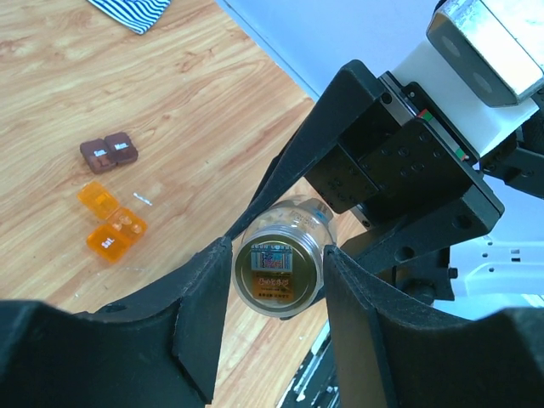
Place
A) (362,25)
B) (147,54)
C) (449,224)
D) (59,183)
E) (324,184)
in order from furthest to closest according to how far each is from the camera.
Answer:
(362,25) → (147,54) → (59,183) → (324,184) → (449,224)

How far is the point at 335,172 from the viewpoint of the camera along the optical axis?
0.207 metres

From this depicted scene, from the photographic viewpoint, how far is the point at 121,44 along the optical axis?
0.495 metres

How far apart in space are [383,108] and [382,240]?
0.220ft

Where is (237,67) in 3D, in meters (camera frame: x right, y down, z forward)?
(-0.070, -0.245, 0.582)

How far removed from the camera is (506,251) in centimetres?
37.4

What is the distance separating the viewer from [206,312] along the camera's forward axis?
9.9 cm

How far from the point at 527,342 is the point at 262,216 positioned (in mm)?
141

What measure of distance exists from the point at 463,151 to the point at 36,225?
40.8 cm

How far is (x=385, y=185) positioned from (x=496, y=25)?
0.095m

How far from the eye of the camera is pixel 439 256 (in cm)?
40.2

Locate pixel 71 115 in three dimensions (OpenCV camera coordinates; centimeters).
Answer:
(-26.4, -11.8, 42.1)

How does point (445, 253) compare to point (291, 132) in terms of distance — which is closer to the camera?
point (445, 253)

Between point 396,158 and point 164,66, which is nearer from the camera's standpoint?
point 396,158

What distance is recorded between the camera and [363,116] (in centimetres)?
17.6

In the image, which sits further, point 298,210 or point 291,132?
point 291,132

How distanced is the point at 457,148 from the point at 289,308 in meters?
0.107

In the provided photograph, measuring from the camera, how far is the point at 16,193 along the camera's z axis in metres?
0.361

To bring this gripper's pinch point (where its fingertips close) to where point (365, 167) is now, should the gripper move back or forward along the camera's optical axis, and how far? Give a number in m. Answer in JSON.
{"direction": "forward", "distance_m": 0.037}

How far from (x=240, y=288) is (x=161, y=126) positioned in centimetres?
38.6

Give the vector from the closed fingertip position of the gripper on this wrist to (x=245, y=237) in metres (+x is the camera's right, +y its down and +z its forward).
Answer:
(-0.014, -0.004, 0.005)

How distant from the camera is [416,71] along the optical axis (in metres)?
0.152

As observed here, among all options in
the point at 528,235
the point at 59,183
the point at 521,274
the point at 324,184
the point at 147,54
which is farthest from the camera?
the point at 528,235

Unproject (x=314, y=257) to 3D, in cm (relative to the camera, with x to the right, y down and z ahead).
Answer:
(1.6, 2.2, 14.3)

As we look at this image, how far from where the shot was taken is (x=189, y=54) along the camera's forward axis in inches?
21.49

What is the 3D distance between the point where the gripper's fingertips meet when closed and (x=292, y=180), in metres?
0.044

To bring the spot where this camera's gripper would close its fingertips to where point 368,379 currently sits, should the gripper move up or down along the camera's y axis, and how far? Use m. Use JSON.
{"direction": "down", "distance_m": 0.020}
